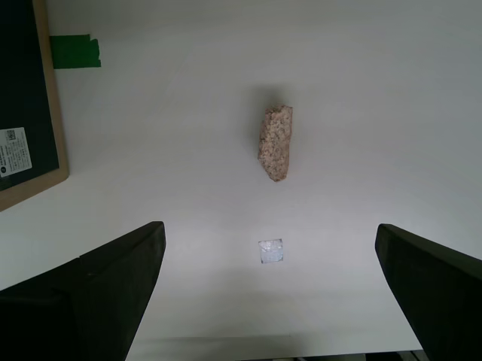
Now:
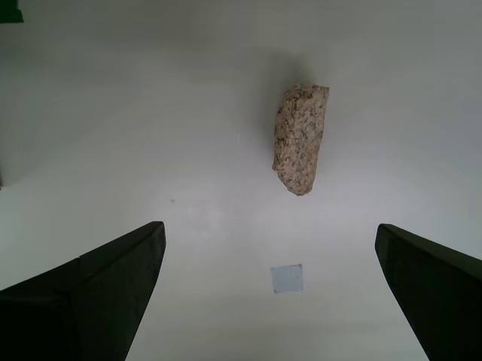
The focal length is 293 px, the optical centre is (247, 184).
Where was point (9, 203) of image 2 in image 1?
[71, 189]
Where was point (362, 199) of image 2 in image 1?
[323, 189]
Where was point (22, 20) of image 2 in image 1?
[100, 65]
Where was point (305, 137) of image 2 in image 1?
[278, 137]
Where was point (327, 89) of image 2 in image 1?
[290, 107]
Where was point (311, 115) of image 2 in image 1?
[281, 123]
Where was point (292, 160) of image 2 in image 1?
[270, 152]
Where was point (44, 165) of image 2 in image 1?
[100, 162]
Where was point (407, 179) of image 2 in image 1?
[354, 174]
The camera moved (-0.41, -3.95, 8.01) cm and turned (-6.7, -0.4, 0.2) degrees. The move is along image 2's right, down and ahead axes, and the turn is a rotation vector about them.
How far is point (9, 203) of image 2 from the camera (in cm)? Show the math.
Match in image 1: (71, 189)
Lens distortion: small
Corrected for the turn = (71, 189) rotated by (6.7, 0.4, -0.2) degrees = (73, 155)
Parallax in x = 73 − 9 = 64 px
Pixels from centre = 73 − 247 = -174 px
Depth = (focal length × move right − pixels from centre × move ahead) ÷ parallax = (293 × (-0.41) − (-174) × 8.01) ÷ 64 = (-120.13 − (-1393.74)) ÷ 64 = 1273.61 ÷ 64 = 19.9 cm
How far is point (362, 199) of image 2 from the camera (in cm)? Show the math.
Match in image 1: (323, 189)
Lens distortion: small
Corrected for the turn = (323, 189) rotated by (6.7, 0.4, -0.2) degrees = (326, 154)
Parallax in y = 154 − 199 = -45 px
Pixels from centre = 154 − 184 = -30 px
Depth = (focal length × move down − pixels from centre × move ahead) ÷ parallax = (293 × (-3.95) − (-30) × 8.01) ÷ (-45) = (-1157.35 − (-240.3)) ÷ (-45) = -917.05 ÷ (-45) = 20.4 cm
